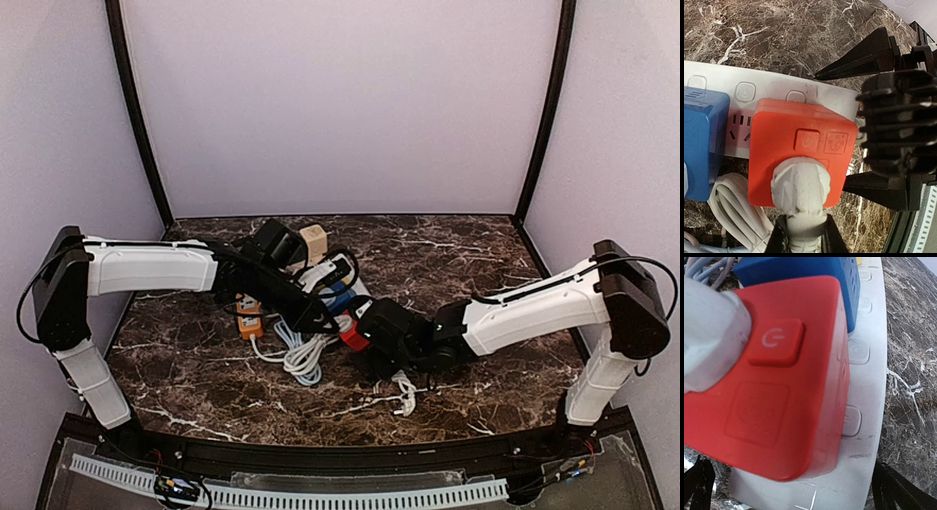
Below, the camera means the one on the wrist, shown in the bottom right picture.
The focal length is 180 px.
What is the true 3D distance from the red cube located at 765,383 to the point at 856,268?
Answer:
11.4 centimetres
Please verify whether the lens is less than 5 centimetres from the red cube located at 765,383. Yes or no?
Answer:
yes
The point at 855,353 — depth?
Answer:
10.2 centimetres
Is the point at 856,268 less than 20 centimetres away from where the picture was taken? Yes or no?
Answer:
yes
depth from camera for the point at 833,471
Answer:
7.9 centimetres
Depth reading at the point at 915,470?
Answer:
17.5 centimetres
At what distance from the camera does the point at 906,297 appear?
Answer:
24.5 centimetres
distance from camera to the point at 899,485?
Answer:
6.7 centimetres
